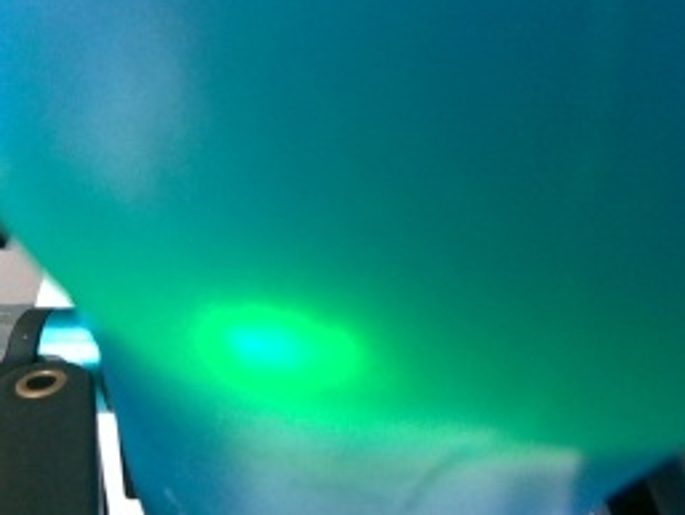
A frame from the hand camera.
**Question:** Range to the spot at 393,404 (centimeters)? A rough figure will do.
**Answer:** 5 centimetres.

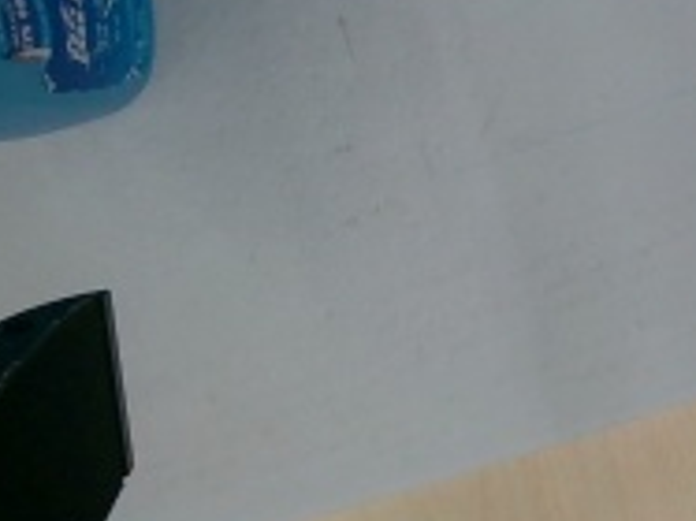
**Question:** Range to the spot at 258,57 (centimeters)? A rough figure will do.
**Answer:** 29 centimetres.

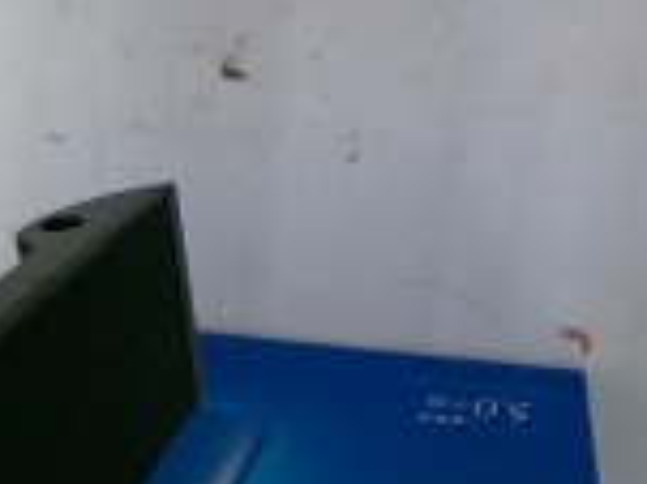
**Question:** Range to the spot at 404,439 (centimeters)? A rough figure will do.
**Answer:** 26 centimetres.

